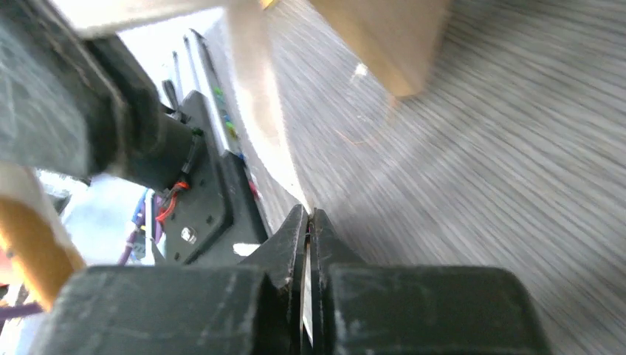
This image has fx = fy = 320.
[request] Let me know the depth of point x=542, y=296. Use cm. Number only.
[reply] 9.5
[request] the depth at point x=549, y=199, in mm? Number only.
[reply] 103
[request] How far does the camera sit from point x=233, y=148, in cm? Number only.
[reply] 26.4
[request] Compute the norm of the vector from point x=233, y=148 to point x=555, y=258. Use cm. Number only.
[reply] 22.4
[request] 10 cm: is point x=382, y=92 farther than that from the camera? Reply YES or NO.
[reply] YES.
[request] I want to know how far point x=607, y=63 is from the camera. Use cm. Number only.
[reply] 10.7
